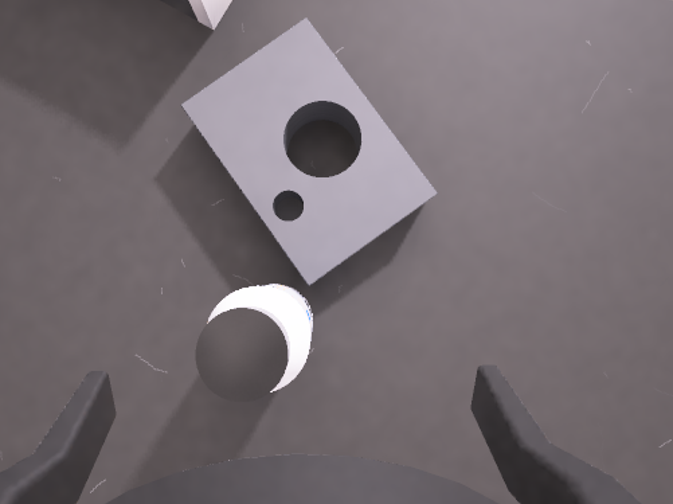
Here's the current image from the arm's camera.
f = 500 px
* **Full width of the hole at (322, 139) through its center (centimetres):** 4.2 cm
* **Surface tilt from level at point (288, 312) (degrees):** 72°
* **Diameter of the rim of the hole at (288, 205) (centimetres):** 1.6 cm
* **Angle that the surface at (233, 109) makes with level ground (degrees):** 0°
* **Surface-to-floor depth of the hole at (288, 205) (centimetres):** 2.3 cm
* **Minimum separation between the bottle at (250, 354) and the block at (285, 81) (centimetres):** 0.7 cm
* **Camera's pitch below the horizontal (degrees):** 86°
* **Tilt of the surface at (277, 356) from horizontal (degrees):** 0°
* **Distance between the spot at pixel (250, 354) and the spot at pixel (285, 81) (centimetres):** 16.3 cm
